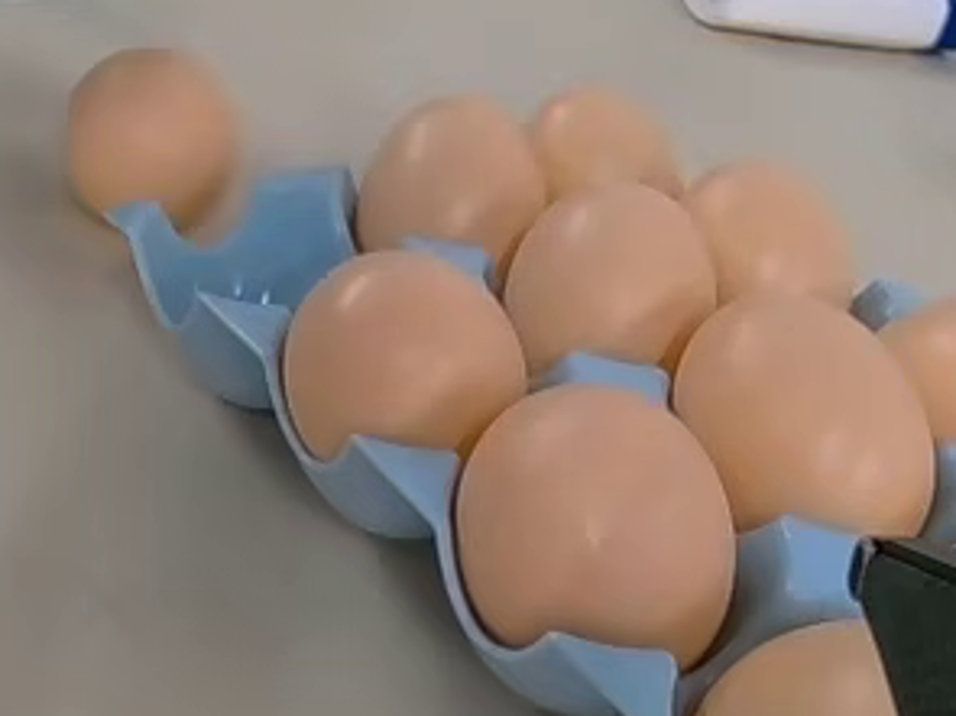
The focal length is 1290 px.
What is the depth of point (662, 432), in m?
0.195
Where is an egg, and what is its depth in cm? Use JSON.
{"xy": [591, 510], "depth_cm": 18.5}
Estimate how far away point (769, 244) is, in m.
0.267
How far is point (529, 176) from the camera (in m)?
0.276
